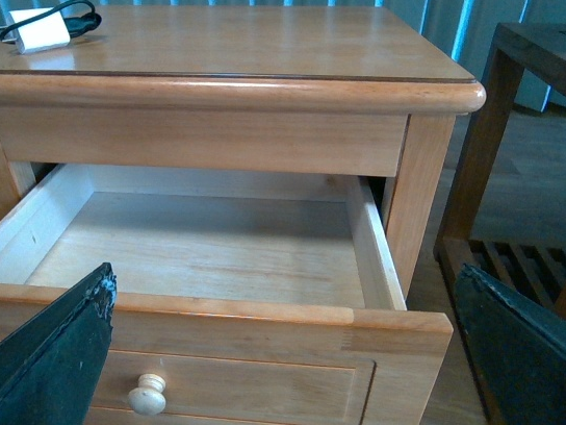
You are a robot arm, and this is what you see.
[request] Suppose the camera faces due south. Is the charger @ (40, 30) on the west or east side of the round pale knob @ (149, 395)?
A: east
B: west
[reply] A
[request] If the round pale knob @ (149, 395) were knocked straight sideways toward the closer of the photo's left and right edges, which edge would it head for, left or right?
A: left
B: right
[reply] A
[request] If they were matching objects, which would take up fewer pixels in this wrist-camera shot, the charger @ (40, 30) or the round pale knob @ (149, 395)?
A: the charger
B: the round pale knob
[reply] A
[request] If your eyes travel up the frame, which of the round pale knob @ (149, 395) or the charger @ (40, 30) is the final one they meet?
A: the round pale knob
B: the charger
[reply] B
